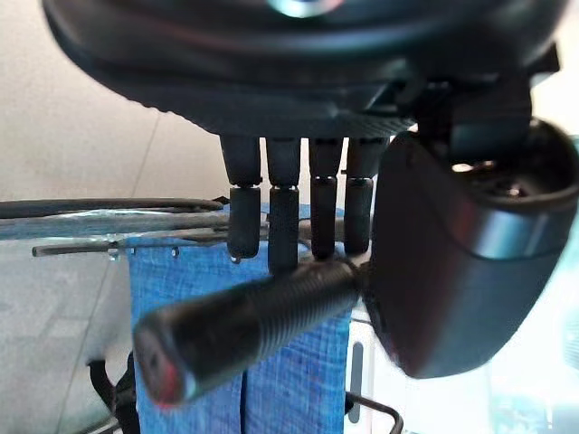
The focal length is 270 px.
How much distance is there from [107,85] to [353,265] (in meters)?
0.104

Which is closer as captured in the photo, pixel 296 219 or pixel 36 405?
pixel 296 219

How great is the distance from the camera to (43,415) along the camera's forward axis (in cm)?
61.6

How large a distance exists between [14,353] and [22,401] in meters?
0.113

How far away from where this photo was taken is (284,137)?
0.087 m

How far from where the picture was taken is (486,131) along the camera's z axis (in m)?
0.053

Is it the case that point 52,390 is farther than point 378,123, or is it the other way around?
point 52,390

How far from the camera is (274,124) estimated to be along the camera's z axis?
0.072 m

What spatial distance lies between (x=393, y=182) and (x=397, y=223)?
1.1 cm

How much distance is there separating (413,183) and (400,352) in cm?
4.6

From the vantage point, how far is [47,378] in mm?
620

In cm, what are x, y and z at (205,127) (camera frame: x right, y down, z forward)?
(-2.7, -2.8, 7.6)

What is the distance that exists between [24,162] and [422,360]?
786mm

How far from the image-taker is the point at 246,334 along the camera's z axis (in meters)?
0.085

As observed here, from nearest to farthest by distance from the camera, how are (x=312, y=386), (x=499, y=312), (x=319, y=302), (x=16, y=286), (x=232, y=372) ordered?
(x=499, y=312) < (x=232, y=372) < (x=319, y=302) < (x=312, y=386) < (x=16, y=286)

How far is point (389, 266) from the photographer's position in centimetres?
7.5

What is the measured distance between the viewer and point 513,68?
0.050 m

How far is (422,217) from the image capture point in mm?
61

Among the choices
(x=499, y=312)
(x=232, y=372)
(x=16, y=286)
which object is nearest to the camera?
(x=499, y=312)

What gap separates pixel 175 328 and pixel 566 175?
0.095 m

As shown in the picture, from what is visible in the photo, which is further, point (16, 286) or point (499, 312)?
point (16, 286)

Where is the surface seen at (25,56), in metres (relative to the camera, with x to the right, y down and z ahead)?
(-0.532, -0.329, 0.509)

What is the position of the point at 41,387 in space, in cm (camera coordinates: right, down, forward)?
(-59.6, 36.1, 61.1)
